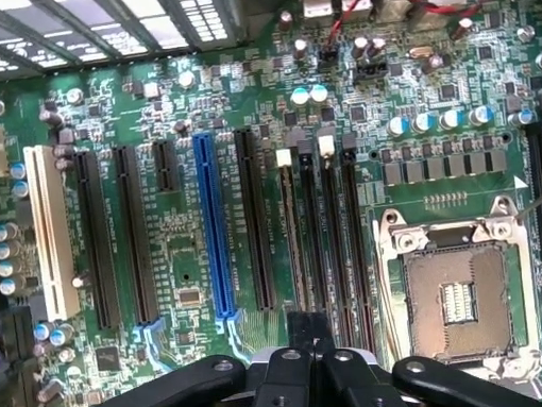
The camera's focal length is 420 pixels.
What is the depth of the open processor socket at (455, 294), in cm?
21.3
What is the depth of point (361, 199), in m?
0.21
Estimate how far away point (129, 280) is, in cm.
21.3
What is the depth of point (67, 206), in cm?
21.5
